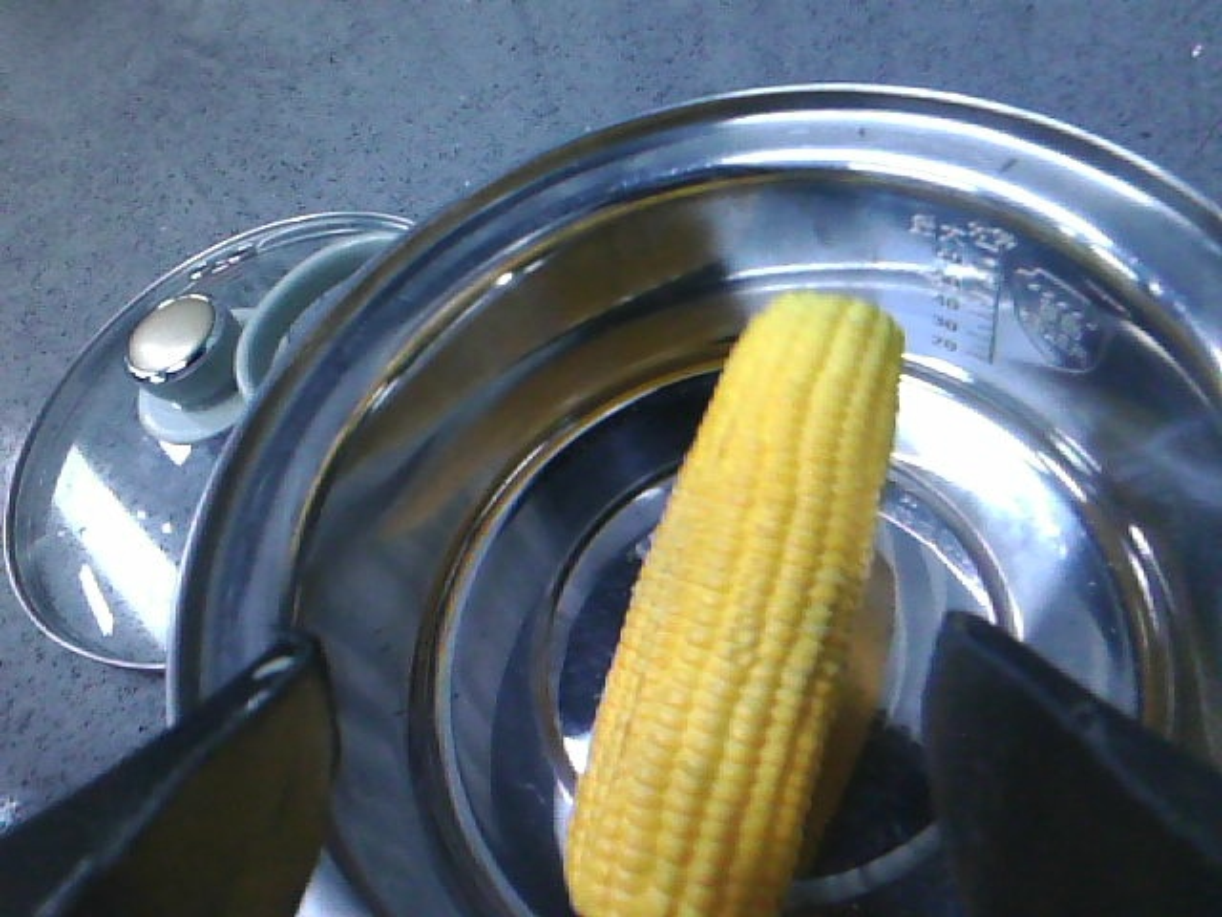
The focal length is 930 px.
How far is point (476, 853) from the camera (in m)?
0.24
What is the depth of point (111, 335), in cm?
48.7
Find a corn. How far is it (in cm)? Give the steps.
Location: (718, 698)
Endpoints: (636, 587), (846, 638)
Span in pixels = √((846 − 636)² + (638 − 587)²) = 216 px
True span ≈ 4.4 cm
Distance from the camera = focal length × true span / span in pixels = 930 × 4.4 / 216 = 18.9 cm
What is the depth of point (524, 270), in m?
0.26
